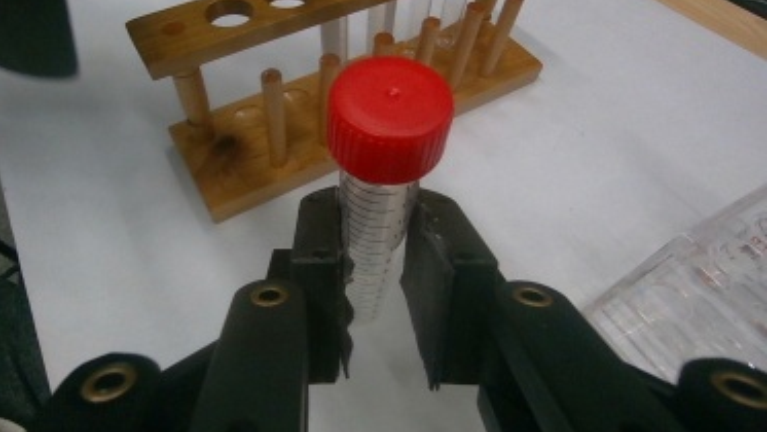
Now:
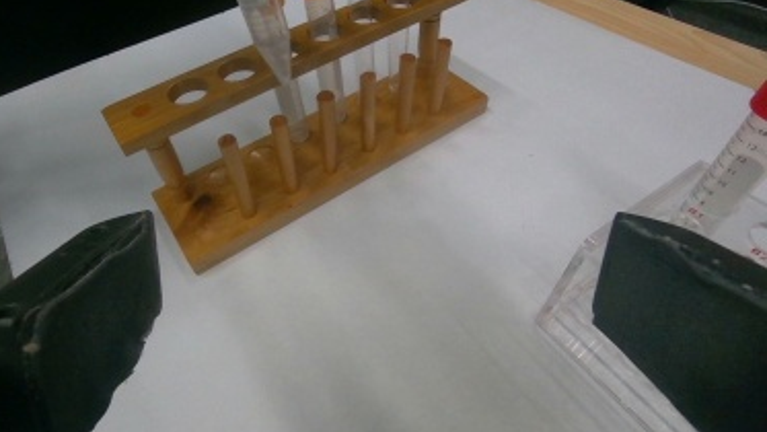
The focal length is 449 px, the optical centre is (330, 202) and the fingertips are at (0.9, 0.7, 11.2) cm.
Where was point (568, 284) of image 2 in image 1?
[637, 280]
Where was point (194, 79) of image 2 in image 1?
out of view
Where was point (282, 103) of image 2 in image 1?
[326, 43]
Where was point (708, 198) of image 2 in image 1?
out of view
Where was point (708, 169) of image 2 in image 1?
out of view
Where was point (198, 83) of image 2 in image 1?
[240, 5]
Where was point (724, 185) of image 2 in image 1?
out of view
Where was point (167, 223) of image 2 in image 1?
[185, 163]
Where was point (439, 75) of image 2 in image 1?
[501, 32]
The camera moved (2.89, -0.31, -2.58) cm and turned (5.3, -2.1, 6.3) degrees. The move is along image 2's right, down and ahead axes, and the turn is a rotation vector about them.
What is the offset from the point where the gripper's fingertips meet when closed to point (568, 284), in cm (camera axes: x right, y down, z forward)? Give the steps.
Match in image 1: (637, 280)
Lens distortion: small
Without the rotation = (637, 280) rotated by (-5.3, 2.1, -6.3) degrees = (677, 289)
Parallax in x = 677 - 568 = 109 px
Pixels from centre = 677 - 330 = 347 px
Depth = (focal length * move right - pixels from centre * move ahead) / parallax = (449 * 2.89 - 347 * (-2.58)) / 109 = (1297.61 - (-895.26)) / 109 = 2192.87 / 109 = 20.1 cm
Right of the camera = (x - centre x) * depth / focal length = (568 - 330) * 20.1 / 449 = 10.7 cm
Down from the camera = (y - centre y) * depth / focal length = (284 - 202) * 20.1 / 449 = 3.7 cm
Offset = (right, down, depth) - fingertips = (10.7, 3.7, 20.1) - (0.9, 0.7, 11.2) = (9.8, 3.0, 8.9) cm
Between the fingers? no
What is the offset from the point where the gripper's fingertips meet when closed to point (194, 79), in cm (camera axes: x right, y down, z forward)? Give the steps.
Match in image 1: out of view, so can't triangulate
Depth by eye: about 24.7 cm
Right of the camera = (x - centre x) * depth / focal length = (194 - 330) * 24.7 / 449 = -7.5 cm
Down from the camera = (y - centre y) * depth / focal length = (79 - 202) * 24.7 / 449 = -6.8 cm
Offset = (right, down, depth) - fingertips = (-7.5, -6.8, 24.7) - (0.9, 0.7, 11.2) = (-8.4, -7.5, 13.5) cm
Between the fingers? no
